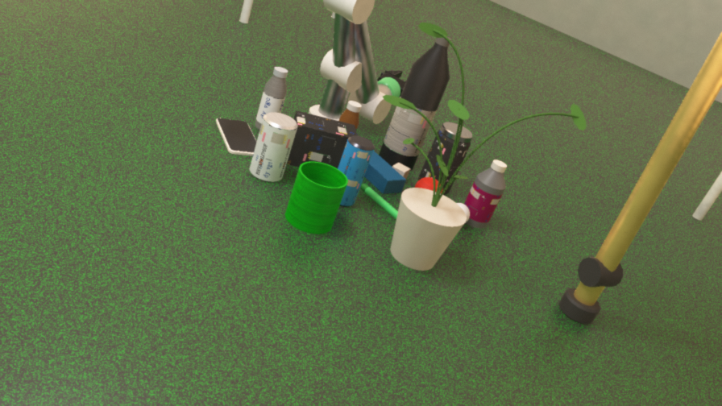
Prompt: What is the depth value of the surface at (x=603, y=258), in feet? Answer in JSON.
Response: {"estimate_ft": 3.7}

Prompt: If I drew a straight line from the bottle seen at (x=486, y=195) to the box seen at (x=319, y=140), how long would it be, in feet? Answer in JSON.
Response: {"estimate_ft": 1.2}

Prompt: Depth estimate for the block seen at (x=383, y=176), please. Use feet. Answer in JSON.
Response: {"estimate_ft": 4.4}

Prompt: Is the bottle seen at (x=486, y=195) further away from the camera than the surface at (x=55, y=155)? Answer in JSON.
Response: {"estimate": true}

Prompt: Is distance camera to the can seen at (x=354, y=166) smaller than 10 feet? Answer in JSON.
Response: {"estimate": true}

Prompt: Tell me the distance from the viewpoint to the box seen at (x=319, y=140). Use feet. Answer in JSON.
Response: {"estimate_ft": 4.3}

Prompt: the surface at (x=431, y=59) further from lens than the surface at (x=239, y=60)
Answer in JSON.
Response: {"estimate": false}

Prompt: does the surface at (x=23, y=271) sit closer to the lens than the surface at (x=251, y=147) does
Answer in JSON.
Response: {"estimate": true}

